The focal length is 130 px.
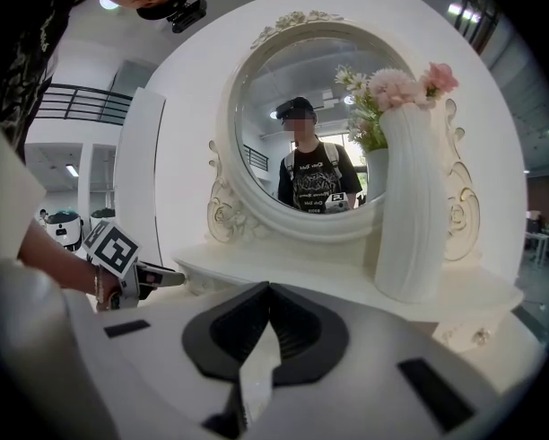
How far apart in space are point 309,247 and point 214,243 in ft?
0.93

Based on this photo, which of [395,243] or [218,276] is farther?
[218,276]

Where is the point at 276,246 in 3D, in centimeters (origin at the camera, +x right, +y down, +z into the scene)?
(0.5, 6.0, 30.2)

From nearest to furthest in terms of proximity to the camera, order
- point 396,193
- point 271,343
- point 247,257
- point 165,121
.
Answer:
point 396,193 → point 271,343 → point 247,257 → point 165,121

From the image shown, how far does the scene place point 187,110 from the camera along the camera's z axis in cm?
48.0

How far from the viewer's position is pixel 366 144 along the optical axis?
0.25m

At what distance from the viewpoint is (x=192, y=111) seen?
17.88 inches

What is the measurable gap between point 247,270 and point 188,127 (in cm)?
63.4

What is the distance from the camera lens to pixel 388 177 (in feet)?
0.46

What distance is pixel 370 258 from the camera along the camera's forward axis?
0.695 ft

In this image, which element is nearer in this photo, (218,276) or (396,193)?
(396,193)

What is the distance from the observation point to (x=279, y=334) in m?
0.09

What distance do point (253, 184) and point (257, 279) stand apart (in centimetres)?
20.4

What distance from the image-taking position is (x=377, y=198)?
0.20 meters

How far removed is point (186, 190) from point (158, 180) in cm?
43.3

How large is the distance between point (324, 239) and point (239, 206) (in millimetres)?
217

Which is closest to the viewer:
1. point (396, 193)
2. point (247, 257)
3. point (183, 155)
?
point (396, 193)

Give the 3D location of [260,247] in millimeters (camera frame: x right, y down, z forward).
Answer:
(-34, 66, 323)

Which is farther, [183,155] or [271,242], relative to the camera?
[183,155]

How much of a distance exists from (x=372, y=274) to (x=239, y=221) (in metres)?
0.31

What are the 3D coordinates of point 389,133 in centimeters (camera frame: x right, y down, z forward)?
(14.9, -11.2, 12.5)

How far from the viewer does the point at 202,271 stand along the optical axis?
0.775ft

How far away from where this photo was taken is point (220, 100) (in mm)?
318
